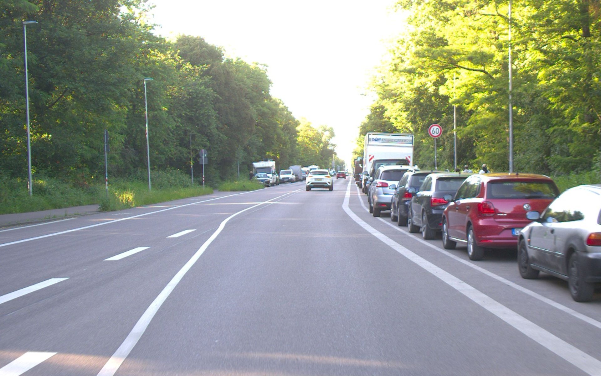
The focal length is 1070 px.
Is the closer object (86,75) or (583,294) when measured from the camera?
(583,294)

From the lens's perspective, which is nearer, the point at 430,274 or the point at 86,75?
the point at 430,274

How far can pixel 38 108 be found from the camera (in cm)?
5772

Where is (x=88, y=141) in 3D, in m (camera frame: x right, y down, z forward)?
(-11.42, -2.31, 58.22)

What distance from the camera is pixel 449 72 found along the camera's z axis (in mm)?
61574

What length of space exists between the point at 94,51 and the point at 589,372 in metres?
50.9

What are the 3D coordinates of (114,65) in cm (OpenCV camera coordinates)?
(-1012, -647, 5909)

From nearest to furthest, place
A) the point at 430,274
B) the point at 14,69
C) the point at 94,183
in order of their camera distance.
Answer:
the point at 430,274
the point at 14,69
the point at 94,183

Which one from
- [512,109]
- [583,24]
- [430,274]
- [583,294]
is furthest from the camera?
[512,109]

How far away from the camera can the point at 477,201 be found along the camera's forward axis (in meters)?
18.1

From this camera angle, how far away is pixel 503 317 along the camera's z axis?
1099cm

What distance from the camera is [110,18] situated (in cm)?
6132

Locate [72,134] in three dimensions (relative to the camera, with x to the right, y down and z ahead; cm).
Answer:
(-1208, -265, 5741)

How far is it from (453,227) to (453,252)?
1.13 metres

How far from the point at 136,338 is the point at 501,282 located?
627 centimetres

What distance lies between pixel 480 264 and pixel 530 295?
409cm

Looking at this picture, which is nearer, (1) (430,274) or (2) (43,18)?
(1) (430,274)

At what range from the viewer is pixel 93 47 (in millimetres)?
57422

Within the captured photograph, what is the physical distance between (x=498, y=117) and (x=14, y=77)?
26.2 meters

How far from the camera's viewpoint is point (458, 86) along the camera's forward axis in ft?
224

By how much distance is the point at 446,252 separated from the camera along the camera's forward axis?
759 inches

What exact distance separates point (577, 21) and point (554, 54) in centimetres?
150

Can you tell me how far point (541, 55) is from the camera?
45359 mm
